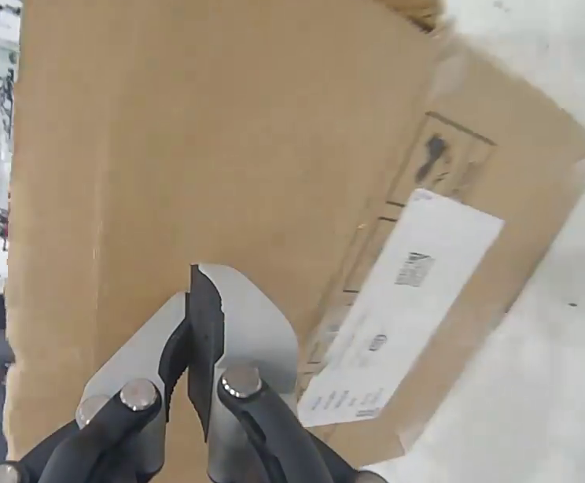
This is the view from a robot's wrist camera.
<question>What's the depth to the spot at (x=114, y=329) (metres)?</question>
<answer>0.11 m</answer>
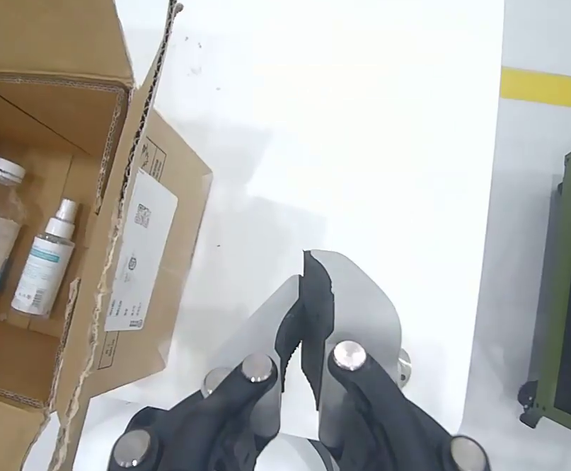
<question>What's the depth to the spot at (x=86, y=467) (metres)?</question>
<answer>0.62 m</answer>
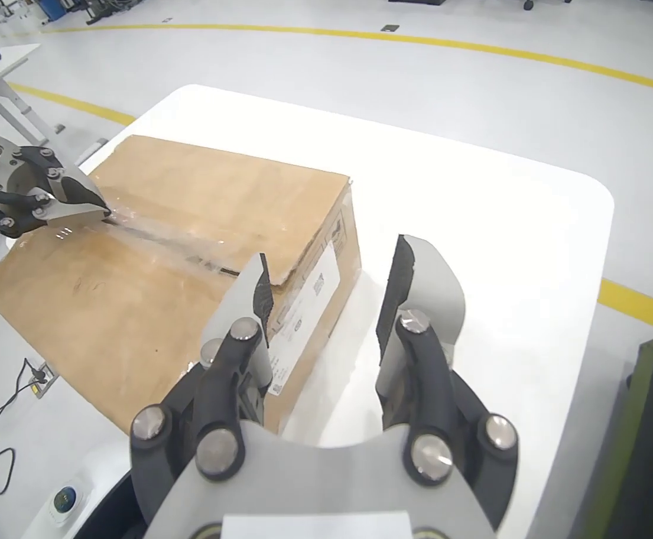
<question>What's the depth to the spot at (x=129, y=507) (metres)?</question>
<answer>0.57 m</answer>
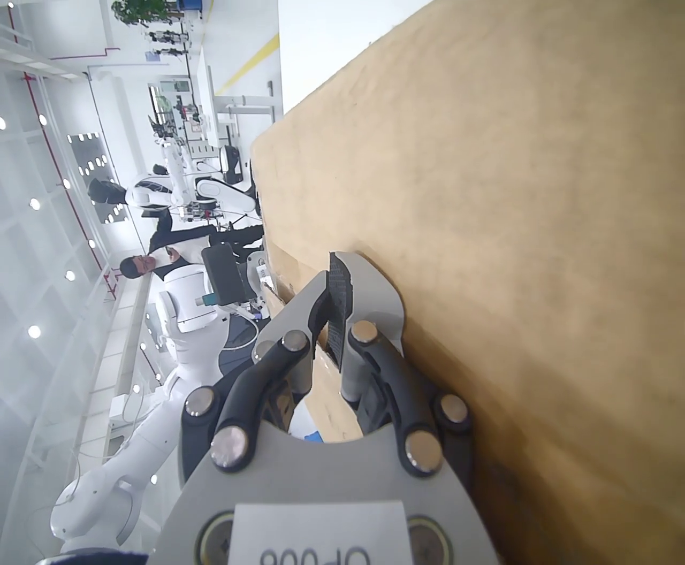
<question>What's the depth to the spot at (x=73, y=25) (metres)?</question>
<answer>4.11 m</answer>
